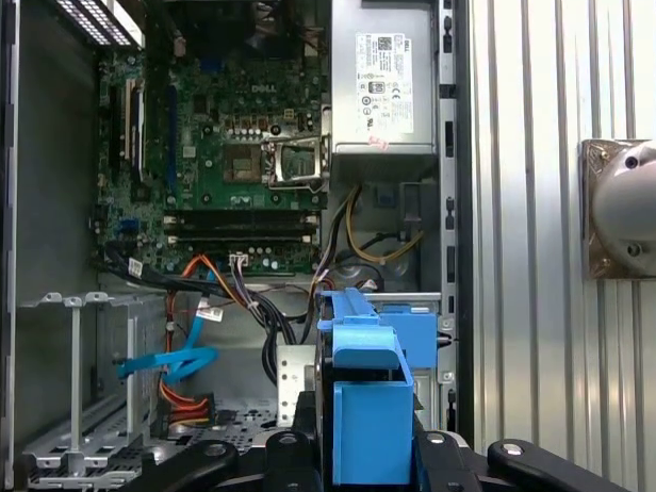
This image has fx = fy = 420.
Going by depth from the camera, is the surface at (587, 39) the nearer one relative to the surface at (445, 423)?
no
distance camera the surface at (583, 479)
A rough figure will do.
10 cm
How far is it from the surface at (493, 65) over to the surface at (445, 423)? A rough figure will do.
40 cm
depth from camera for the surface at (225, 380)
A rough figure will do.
47 cm
